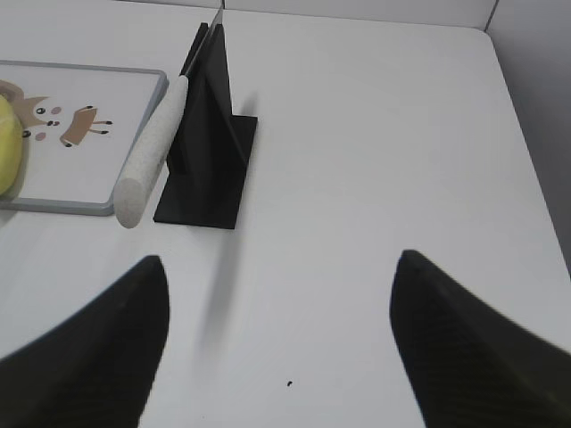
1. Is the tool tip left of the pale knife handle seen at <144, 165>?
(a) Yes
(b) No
(b)
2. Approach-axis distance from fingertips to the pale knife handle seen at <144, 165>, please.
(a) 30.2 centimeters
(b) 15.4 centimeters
(b)
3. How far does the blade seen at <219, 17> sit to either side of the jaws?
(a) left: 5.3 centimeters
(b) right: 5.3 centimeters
(a)
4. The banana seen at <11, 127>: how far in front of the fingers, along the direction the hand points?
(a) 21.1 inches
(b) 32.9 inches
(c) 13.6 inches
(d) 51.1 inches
(c)
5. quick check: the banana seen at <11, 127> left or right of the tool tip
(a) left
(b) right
(a)
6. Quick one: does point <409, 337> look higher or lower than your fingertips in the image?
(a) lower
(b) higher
(a)
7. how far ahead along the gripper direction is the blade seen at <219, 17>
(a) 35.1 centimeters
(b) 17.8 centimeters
(a)
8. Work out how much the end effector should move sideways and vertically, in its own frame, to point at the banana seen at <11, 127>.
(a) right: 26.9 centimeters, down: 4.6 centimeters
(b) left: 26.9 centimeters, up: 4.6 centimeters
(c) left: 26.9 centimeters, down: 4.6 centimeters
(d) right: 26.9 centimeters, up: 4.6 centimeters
(c)
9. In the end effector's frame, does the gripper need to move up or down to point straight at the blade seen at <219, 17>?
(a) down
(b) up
(b)
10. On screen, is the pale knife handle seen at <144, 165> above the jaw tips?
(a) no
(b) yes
(b)
